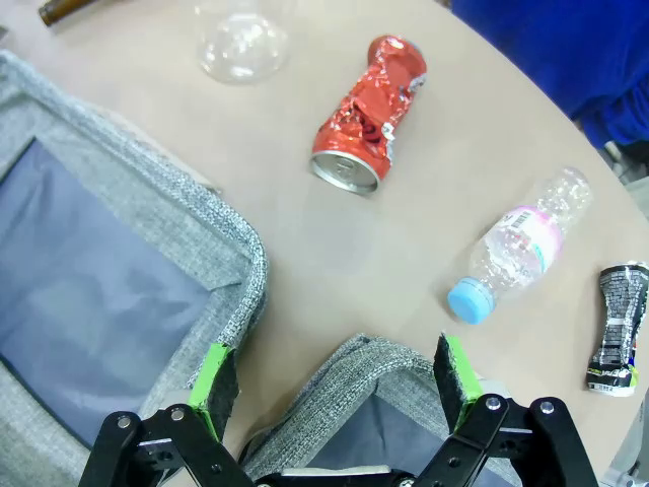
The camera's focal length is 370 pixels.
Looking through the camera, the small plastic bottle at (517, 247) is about 0.24 meters away.
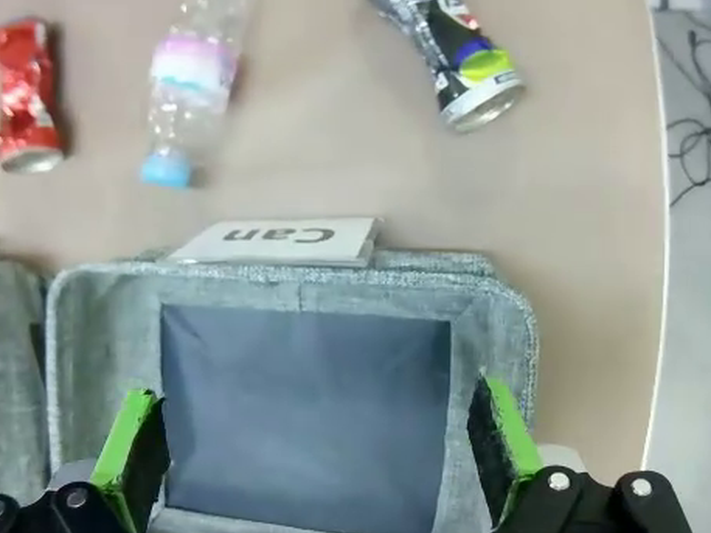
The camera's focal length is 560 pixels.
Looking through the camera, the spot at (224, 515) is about 0.38 meters away.
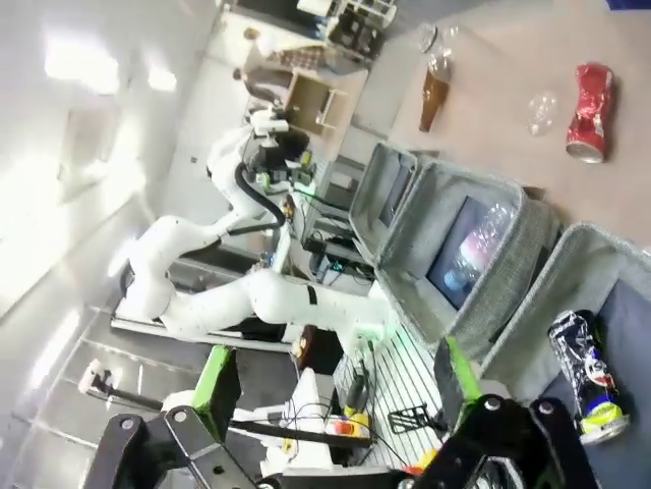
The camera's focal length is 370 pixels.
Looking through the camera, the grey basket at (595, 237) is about 0.29 meters away.
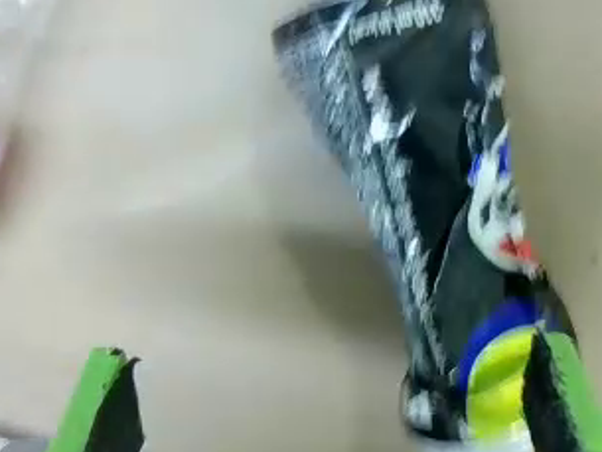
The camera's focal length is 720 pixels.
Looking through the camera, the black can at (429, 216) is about 0.17 meters away.
